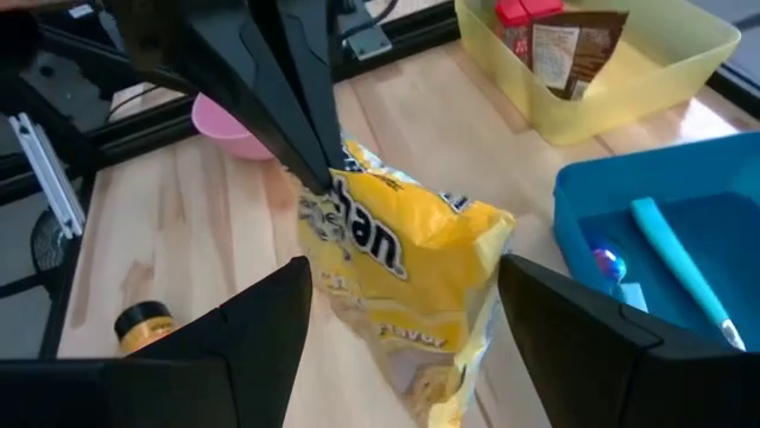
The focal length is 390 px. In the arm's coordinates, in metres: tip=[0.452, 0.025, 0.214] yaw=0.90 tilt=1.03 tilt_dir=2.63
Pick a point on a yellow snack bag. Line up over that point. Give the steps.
Yellow snack bag: pixel (401, 243)
Going straight down, the gripper lands at: (415, 278)
Offset right in the image ≈ -0.002 m
Offset up in the image ≈ 0.005 m
Image right, in the arm's axes = (cos(yaw), sin(yaw)) = (cos(0.90), sin(0.90)) = (0.622, 0.783)
Image up, in the arm's axes = (-sin(yaw), cos(yaw)) = (-0.783, 0.622)
Move = offset right × image right + offset up × image up = -0.002 × (0.622, 0.783) + 0.005 × (-0.783, 0.622) = (-0.005, 0.002) m
New position = tip + move = (0.452, 0.025) + (-0.005, 0.002) = (0.447, 0.027) m
Length of the move = √((-0.005)² + 0.002²) = 0.005 m
Lined up before moving (within 0.02 m)? 0.005 < 0.02, so yes
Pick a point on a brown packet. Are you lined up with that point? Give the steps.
Brown packet: pixel (574, 36)
Going straight down, the gripper lands at: (415, 278)
Offset right in the image ≈ 0.140 m
Offset up in the image ≈ 0.285 m
Image right, in the arm's axes = (cos(yaw), sin(yaw)) = (cos(0.90), sin(0.90)) = (0.622, 0.783)
Image up, in the arm's axes = (-sin(yaw), cos(yaw)) = (-0.783, 0.622)
Move = offset right × image right + offset up × image up = 0.140 × (0.622, 0.783) + 0.285 × (-0.783, 0.622) = (-0.136, 0.287) m
New position = tip + move = (0.452, 0.025) + (-0.136, 0.287) = (0.316, 0.312) m
Length of the move = √((-0.136)² + 0.287²) = 0.318 m
Lined up (within 0.02 m)? 0.318 ≥ 0.02, so no
